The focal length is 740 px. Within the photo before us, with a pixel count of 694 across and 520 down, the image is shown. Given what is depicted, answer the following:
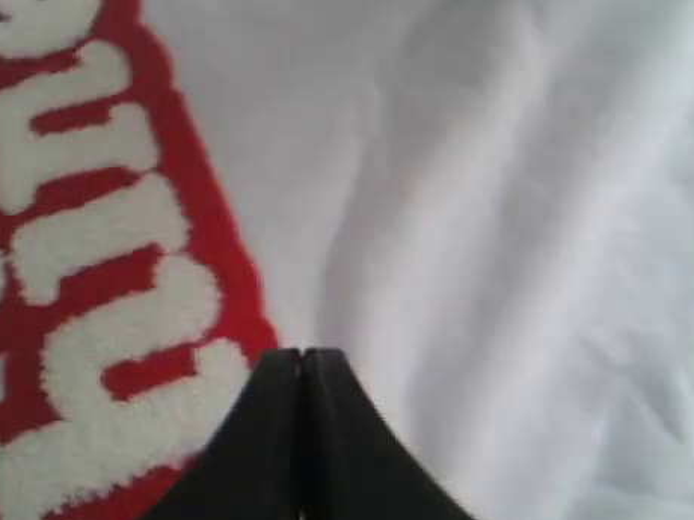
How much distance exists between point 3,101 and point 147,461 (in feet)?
0.352

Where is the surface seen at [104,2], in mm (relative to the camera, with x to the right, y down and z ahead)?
(-73, -77, 215)

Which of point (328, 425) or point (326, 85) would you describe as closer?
point (328, 425)

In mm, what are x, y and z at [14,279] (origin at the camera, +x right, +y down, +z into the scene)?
(-87, 5, 191)

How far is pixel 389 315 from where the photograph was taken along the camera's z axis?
0.204 metres

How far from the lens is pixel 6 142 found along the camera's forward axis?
7.88 inches

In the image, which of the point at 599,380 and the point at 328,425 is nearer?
the point at 328,425

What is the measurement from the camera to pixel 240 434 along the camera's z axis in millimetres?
89

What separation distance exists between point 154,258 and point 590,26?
0.152m

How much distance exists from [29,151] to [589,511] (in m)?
0.178

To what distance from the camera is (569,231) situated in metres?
0.219

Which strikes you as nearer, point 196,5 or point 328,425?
point 328,425

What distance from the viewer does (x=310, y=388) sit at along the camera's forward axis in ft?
0.334

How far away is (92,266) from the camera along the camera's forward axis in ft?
0.636

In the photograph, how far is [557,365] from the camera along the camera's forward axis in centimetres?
21.1

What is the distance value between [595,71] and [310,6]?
9.0 cm

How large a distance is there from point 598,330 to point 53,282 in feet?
0.488

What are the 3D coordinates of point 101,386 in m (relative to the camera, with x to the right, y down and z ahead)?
(-0.062, 0.032, 0.186)

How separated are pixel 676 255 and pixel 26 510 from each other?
0.611 ft

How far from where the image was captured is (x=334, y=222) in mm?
206

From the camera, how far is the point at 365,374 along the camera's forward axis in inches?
7.85
